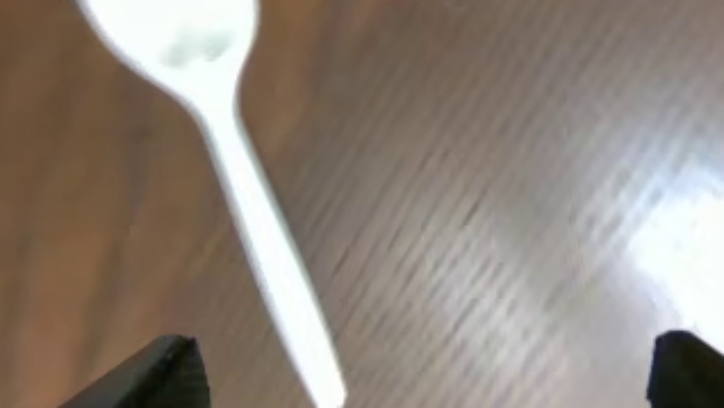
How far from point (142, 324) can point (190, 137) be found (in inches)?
2.39

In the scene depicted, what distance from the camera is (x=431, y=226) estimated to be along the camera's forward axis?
0.664 ft

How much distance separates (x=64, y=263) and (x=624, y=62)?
0.526 feet

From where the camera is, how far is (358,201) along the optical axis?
200 millimetres

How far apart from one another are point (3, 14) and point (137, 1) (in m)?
0.036

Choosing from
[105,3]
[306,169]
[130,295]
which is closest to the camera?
[105,3]

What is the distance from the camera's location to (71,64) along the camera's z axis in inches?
7.39

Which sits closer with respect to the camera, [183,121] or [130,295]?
[183,121]

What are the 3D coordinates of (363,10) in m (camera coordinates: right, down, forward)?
(0.001, -0.047, 0.177)

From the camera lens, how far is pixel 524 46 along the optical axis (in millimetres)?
179

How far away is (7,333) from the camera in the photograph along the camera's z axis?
0.225m

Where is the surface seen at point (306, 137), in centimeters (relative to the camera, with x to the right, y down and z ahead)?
(-1.4, -1.7, 19.3)

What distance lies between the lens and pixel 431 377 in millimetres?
225

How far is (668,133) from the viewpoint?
187mm

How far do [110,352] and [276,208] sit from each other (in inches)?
2.74

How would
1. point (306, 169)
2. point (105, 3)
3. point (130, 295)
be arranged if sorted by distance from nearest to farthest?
point (105, 3) < point (306, 169) < point (130, 295)

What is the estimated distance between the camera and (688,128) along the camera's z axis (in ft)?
0.610

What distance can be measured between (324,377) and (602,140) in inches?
4.19

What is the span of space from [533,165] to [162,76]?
9.7cm

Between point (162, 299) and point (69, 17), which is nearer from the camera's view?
point (69, 17)

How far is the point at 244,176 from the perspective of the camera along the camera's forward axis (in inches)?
7.78

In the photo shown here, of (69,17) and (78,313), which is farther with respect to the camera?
(78,313)

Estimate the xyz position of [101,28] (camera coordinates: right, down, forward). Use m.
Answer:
(-0.063, -0.043, 0.179)
